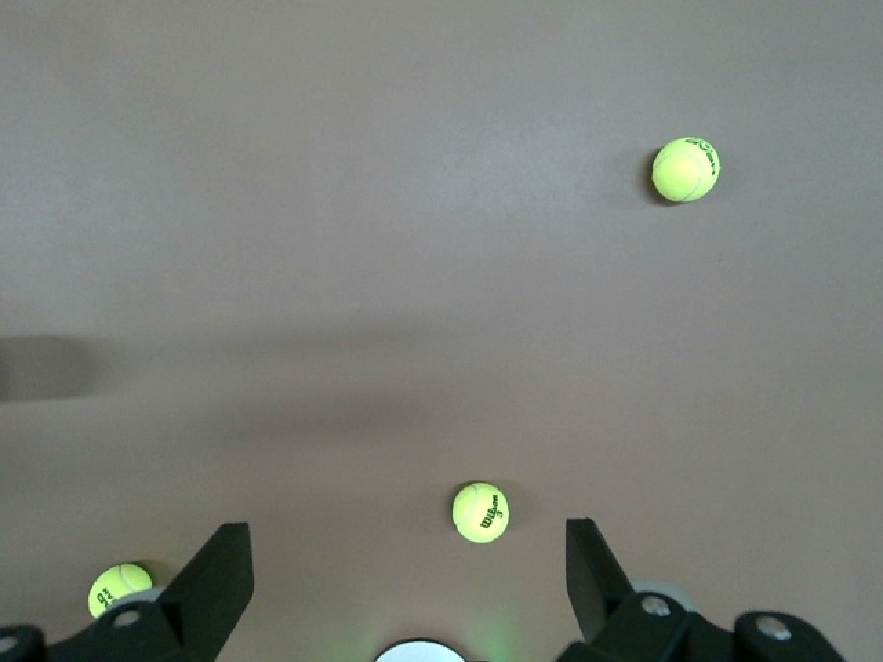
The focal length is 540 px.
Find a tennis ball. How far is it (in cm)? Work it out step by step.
Location: (685, 164)
Opposite edges: (685, 138), (685, 202)
Span in pixels = 202 − 138 = 64 px
True span ≈ 6.5 cm
Distance = focal length × true span ÷ span in pixels = 540 × 6.5 ÷ 64 = 54.8 cm
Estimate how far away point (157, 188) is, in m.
0.610
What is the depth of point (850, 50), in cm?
58.1
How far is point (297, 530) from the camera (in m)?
0.687
